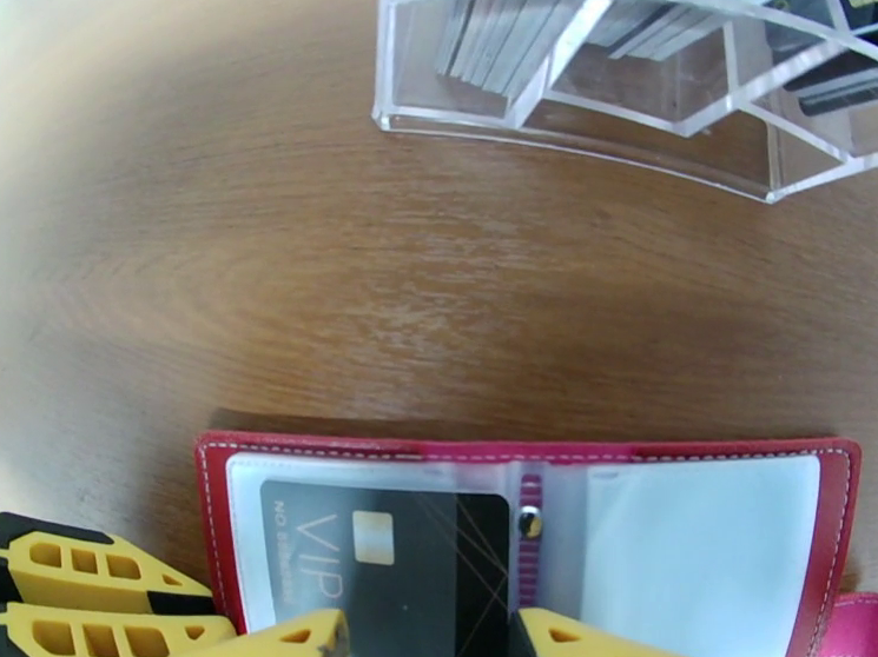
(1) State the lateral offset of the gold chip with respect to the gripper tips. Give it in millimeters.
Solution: 17 mm left
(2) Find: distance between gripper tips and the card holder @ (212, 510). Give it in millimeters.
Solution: 66 mm
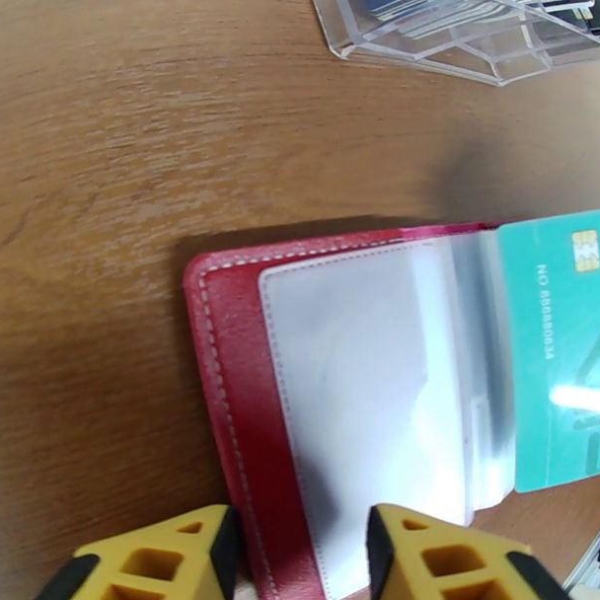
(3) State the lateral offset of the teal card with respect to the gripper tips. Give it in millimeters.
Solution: 74 mm right
